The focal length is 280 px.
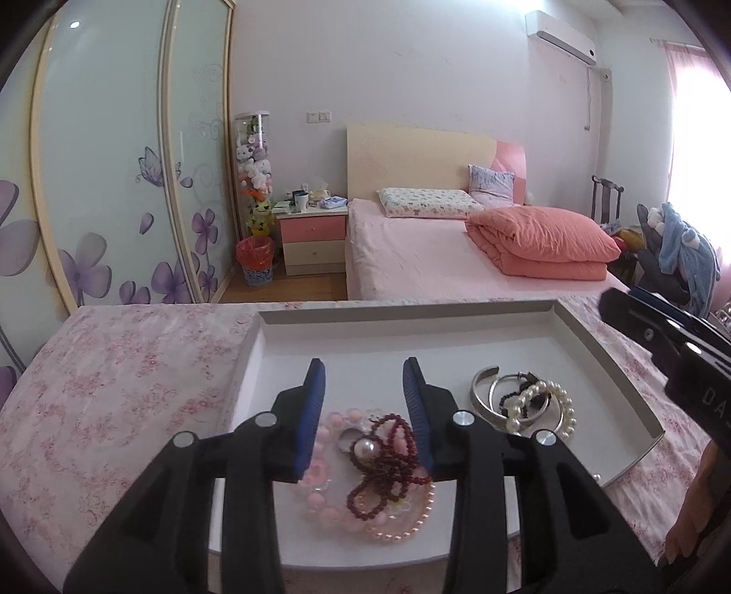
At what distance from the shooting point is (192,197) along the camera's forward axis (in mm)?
1291

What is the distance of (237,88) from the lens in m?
1.490

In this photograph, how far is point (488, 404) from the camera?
197 mm

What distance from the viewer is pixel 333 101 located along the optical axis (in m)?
1.652

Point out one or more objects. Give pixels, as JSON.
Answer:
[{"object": "white tray", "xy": [608, 365]}]

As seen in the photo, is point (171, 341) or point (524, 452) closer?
point (524, 452)

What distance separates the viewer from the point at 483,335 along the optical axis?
0.266 meters

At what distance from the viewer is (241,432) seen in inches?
2.67

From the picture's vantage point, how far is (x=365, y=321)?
0.858 feet

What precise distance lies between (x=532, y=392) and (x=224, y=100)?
2.274 meters

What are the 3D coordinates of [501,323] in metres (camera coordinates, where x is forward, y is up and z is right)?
(0.272, -0.027, 0.146)

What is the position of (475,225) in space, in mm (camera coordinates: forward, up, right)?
(1380, 386, 591)

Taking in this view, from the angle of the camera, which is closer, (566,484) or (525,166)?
(566,484)

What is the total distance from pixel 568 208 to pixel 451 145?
148.4 cm

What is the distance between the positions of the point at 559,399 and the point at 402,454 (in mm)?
146

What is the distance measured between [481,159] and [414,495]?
230.0 centimetres

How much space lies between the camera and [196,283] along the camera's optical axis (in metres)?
1.365

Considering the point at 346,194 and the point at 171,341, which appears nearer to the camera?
the point at 171,341
